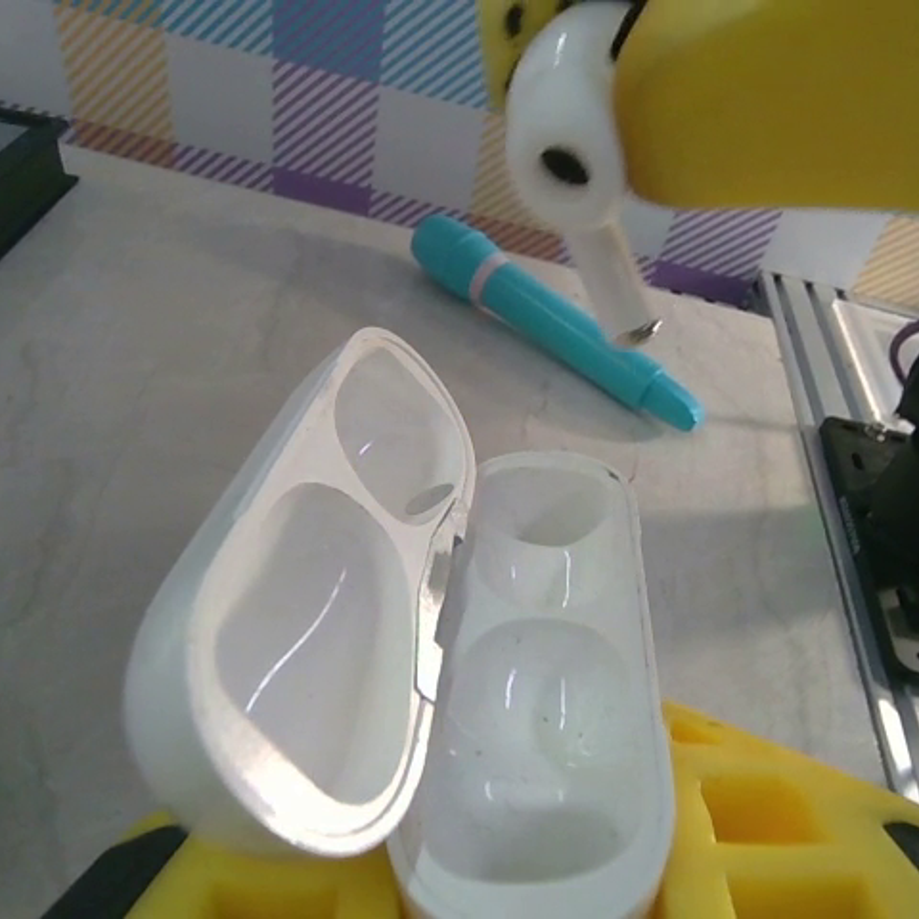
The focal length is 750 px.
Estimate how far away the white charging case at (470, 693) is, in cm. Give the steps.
Physical size ≈ 4.2 cm
Opposite edges: (202, 527), (672, 819)
Size in pixels = √((672 - 202)² + (819 - 527)²) = 553 px
Depth = focal length · physical size / size in pixels = 750 · 4.2 / 553 = 5.7 cm
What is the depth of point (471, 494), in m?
0.083
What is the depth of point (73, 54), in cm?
61.3
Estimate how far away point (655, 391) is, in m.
0.460
